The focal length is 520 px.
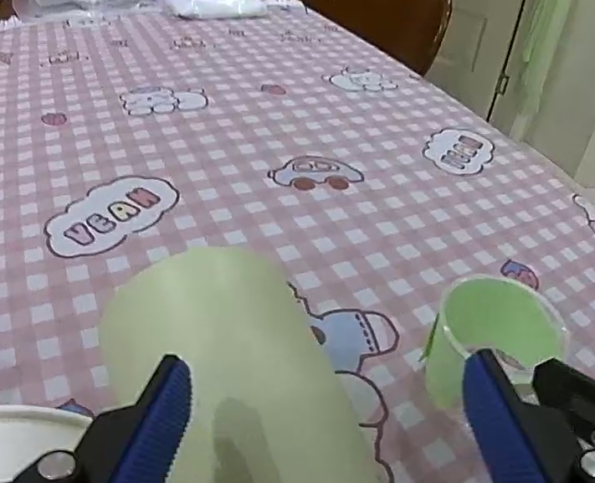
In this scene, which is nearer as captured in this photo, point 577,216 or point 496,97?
point 577,216

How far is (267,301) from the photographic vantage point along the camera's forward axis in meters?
0.167

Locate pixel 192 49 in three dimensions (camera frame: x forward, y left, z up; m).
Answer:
(0.566, 0.124, 0.223)

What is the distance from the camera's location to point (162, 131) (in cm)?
40.2

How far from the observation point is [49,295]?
0.824 feet

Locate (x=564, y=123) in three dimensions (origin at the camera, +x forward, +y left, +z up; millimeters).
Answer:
(2029, -1179, 522)

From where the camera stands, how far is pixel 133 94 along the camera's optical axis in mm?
454

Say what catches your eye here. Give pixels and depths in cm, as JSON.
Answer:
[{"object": "white paper cup", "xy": [2, 444], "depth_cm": 11.9}, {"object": "large pale green cup", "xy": [245, 415], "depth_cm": 13.8}]

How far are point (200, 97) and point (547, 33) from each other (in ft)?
6.440

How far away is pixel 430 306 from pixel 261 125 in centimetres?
22.4

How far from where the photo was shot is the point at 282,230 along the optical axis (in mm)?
321

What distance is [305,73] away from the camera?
54.1 centimetres

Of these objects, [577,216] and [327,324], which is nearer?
[327,324]

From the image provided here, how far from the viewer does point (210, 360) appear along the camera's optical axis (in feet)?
0.485

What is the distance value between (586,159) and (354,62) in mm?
1829

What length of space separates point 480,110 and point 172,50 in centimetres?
202.6

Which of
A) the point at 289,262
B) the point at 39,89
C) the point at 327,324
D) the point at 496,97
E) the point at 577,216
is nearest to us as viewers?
the point at 327,324

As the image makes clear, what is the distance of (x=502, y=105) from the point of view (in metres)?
2.193
